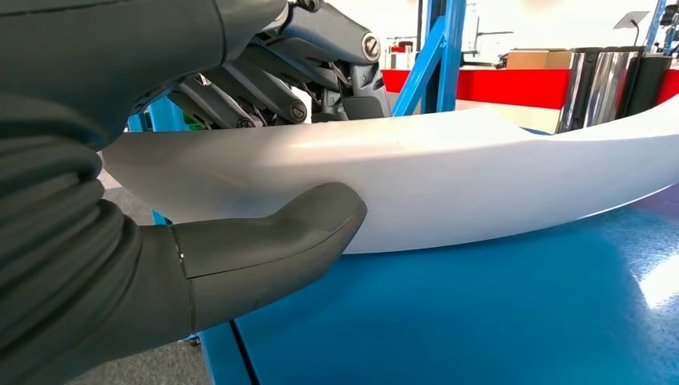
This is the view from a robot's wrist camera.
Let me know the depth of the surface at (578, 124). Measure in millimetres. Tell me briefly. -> About 330 millimeters from the camera.
